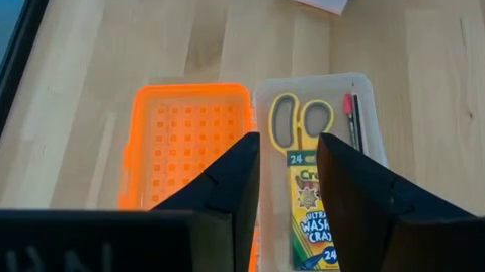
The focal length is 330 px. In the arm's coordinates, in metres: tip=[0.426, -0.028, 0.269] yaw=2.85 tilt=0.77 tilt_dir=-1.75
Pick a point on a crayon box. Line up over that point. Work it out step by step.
Crayon box: at (311, 210)
Where the gripper would land: (298, 208)
Offset right in the picture ≈ 0.012 m
Offset up in the picture ≈ -0.003 m
Picture right, in the arm's axes = (cos(yaw), sin(yaw)) = (cos(2.85), sin(2.85)) = (-0.958, 0.287)
Picture up, in the arm's axes = (-sin(yaw), cos(yaw)) = (-0.287, -0.958)
Move = offset right × picture right + offset up × picture up = 0.012 × (-0.958, 0.287) + (-0.003) × (-0.287, -0.958) = (-0.011, 0.006) m
Goal = tip + move = (0.426, -0.028) + (-0.011, 0.006) = (0.415, -0.022) m
Distance to move = √((-0.011)² + 0.006²) = 0.013 m
Lined up to begin with (within 0.02 m)? 0.013 < 0.02, so yes
